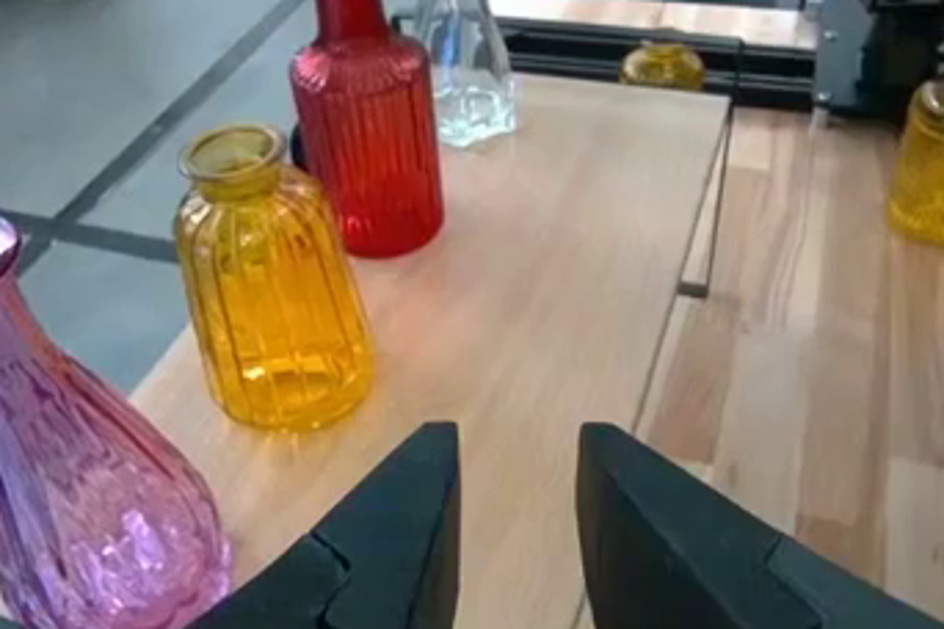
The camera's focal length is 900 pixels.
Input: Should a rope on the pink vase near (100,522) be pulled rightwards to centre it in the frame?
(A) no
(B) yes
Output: B
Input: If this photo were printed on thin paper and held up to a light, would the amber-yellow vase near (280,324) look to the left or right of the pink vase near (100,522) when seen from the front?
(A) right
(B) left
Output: A
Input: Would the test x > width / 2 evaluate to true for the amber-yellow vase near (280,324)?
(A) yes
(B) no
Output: B
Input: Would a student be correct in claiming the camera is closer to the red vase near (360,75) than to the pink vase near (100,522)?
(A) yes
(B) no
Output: B
